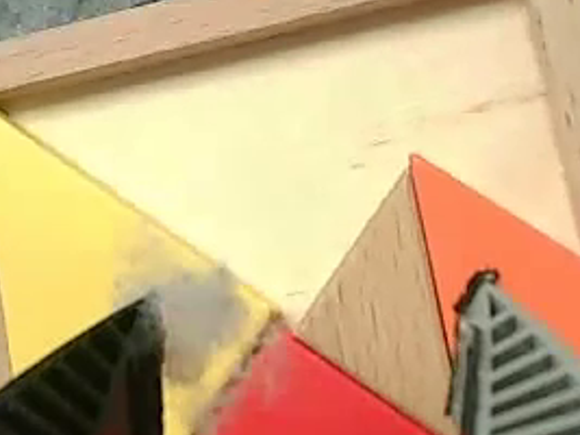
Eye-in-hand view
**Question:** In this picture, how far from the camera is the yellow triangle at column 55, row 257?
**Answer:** 6.8 in from the camera.

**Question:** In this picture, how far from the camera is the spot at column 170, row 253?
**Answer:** 6.7 in from the camera.

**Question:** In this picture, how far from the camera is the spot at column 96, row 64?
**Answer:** 6.9 in from the camera.

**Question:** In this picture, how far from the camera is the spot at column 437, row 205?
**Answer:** 6.7 in from the camera.

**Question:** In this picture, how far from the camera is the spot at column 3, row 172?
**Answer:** 6.9 in from the camera.

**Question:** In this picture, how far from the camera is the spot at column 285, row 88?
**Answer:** 7.0 in from the camera.

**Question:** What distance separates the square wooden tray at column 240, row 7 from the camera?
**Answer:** Close to 6.8 in.

